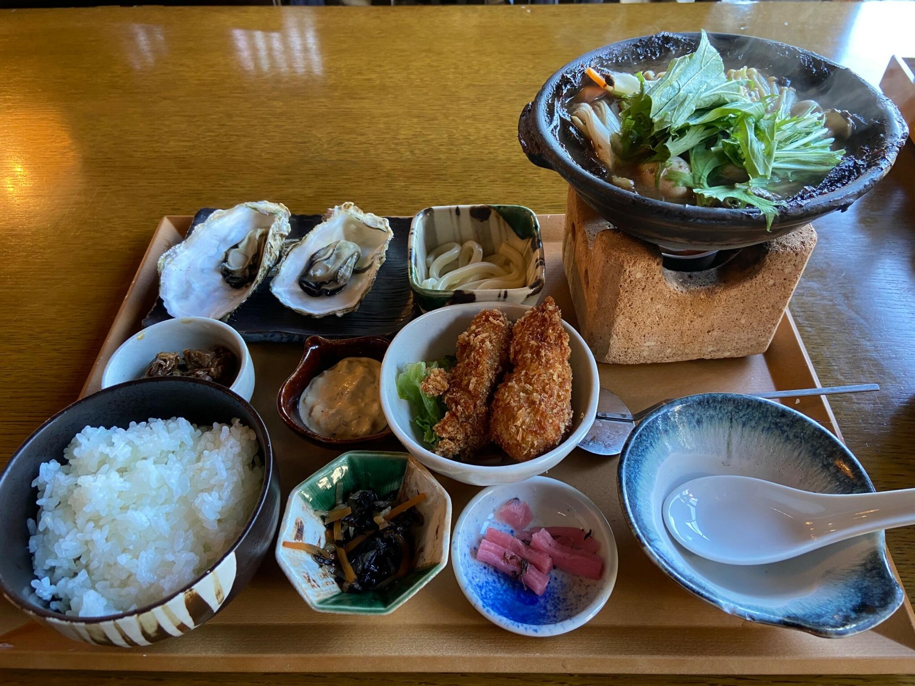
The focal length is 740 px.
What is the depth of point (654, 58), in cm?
44.8
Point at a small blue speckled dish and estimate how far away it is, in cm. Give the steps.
Position in the image: (770, 456)
Edges: (649, 415), (879, 621)
Size in the image = sqrt((879 - 649)^2 + (621 - 415)^2) = 309 px
True size: about 14.4 cm
Distance from the camera = focal length * true size / size in the image = 740 * 14.4 / 309 = 34.5 cm
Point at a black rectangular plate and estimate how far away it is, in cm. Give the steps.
Position in the image: (300, 327)
Edges: (143, 321), (408, 288)
Size in the image = sqrt((408 - 143)^2 + (321 - 288)^2) = 267 px
True size: about 16.7 cm
Distance from the camera = focal length * true size / size in the image = 740 * 16.7 / 267 = 46.3 cm
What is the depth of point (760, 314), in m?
0.420
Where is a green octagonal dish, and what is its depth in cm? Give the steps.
Position in the image: (325, 500)
Edges: (287, 575), (438, 484)
Size in the image = sqrt((438 - 287)^2 + (575 - 484)^2) = 176 px
True size: about 8.1 cm
Distance from the camera = focal length * true size / size in the image = 740 * 8.1 / 176 = 34.1 cm
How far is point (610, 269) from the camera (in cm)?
40.0
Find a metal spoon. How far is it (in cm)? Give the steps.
Position in the image: (625, 422)
Edges: (578, 444), (875, 383)
Size in the image = sqrt((875 - 578)^2 + (444 - 383)^2) = 303 px
True size: about 16.3 cm
Distance from the camera = focal length * true size / size in the image = 740 * 16.3 / 303 = 39.8 cm
